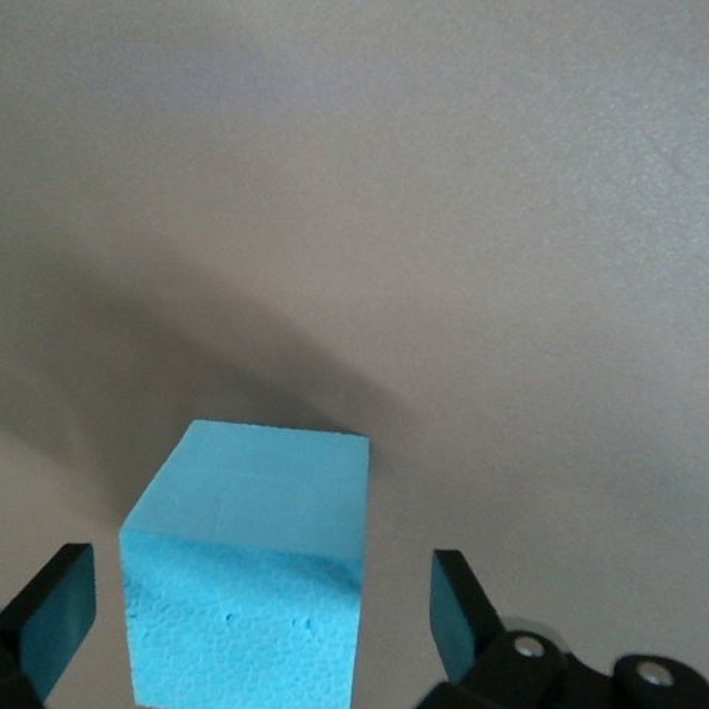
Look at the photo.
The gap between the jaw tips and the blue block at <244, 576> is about 0.04 metres.
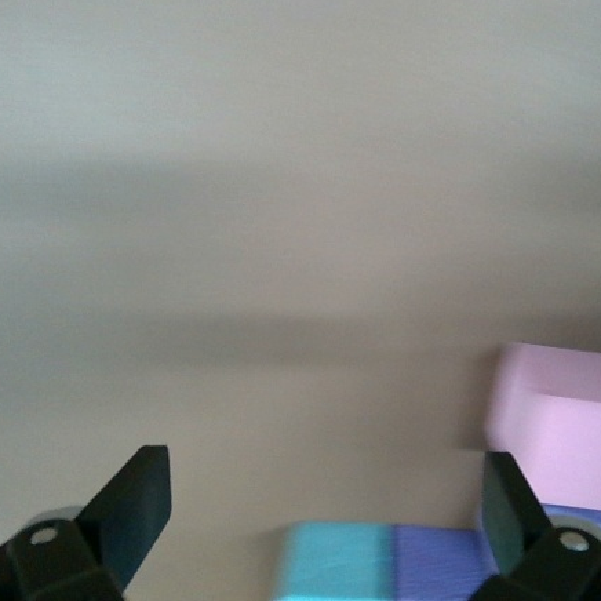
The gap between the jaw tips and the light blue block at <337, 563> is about 0.19 metres.
